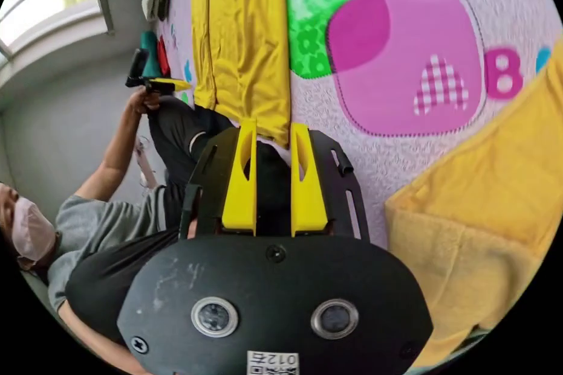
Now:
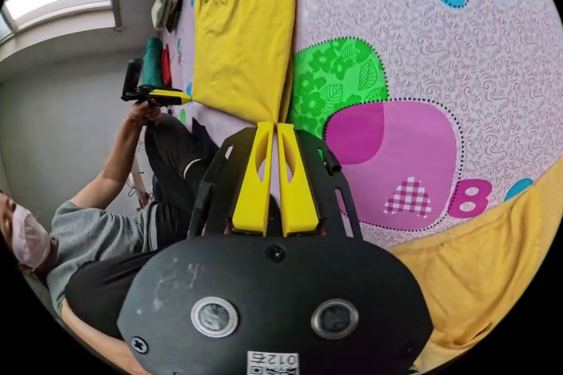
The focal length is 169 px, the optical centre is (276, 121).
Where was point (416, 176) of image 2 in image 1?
[438, 53]
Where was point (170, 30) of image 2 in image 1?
[162, 19]
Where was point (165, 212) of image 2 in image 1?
[173, 193]
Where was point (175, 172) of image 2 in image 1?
[181, 148]
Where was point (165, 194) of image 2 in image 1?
[171, 176]
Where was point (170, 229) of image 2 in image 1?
[179, 209]
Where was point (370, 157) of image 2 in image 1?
[383, 48]
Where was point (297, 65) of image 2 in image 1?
out of view
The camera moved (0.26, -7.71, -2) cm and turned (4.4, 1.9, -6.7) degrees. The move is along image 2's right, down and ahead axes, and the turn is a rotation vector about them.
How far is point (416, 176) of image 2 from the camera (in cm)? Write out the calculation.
Same point in image 1: (438, 53)
Lens distortion: too large to triangulate
Estimated depth ≈ 11.4 cm
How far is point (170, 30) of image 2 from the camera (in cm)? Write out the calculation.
Same point in image 1: (162, 19)
Lens distortion: too large to triangulate
Estimated depth ≈ 71.4 cm
